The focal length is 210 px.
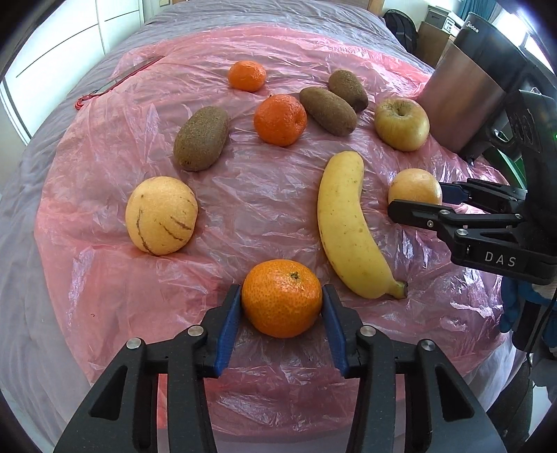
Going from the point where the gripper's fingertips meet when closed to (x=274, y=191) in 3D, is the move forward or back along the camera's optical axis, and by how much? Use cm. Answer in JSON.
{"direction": "forward", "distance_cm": 2.0}

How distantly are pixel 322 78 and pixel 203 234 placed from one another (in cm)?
25.3

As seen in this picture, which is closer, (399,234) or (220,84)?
(399,234)

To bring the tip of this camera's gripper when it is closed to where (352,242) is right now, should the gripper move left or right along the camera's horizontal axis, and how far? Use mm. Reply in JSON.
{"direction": "right", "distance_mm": 44}

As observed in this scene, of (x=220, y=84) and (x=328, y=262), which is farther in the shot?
(x=220, y=84)

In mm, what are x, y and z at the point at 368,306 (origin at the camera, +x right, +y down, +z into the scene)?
(56, 44, 120)

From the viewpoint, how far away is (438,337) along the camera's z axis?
101 mm

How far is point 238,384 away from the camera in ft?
0.27

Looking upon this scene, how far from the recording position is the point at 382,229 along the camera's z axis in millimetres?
149

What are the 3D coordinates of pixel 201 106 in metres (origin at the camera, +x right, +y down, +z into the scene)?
(-0.079, -0.129, 0.176)

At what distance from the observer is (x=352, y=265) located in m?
0.12

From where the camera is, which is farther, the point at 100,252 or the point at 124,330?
the point at 100,252

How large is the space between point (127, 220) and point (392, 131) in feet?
0.82

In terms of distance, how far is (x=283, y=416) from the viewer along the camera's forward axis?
0.08 m

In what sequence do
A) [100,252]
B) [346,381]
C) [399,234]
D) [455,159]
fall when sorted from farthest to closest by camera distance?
[455,159], [399,234], [100,252], [346,381]

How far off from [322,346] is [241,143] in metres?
0.16

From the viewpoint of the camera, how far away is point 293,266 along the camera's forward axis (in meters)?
0.11

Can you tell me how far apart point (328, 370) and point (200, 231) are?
0.374 feet

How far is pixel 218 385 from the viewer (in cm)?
8.2

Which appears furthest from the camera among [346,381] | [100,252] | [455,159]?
[455,159]

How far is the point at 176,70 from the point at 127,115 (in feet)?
0.36

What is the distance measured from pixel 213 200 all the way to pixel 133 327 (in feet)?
0.33

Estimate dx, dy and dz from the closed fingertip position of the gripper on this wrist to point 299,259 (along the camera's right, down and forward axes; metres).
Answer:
(0.013, -0.020, 0.003)

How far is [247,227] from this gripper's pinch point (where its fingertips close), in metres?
0.05

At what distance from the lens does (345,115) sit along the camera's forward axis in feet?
0.57

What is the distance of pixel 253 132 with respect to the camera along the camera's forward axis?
17.5 centimetres

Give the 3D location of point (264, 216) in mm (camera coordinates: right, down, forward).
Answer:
(-10, -13, 142)
